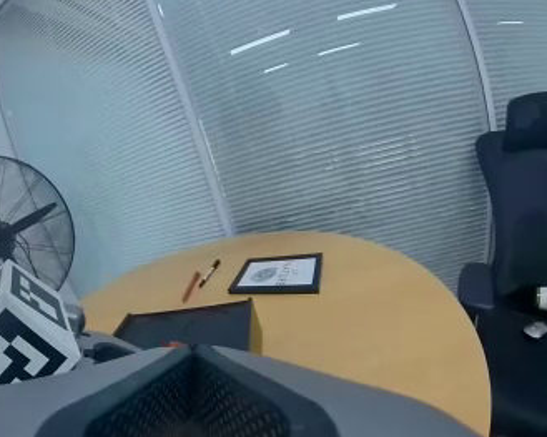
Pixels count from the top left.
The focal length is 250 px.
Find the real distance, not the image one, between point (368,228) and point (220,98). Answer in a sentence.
I get 726 millimeters.
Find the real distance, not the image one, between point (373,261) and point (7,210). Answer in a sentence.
I get 1349 millimeters.
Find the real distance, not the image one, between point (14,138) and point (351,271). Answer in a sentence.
I get 1682 millimeters.
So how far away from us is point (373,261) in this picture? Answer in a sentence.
The depth is 574 millimeters.
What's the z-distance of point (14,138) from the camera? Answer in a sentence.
Its depth is about 865 millimeters.
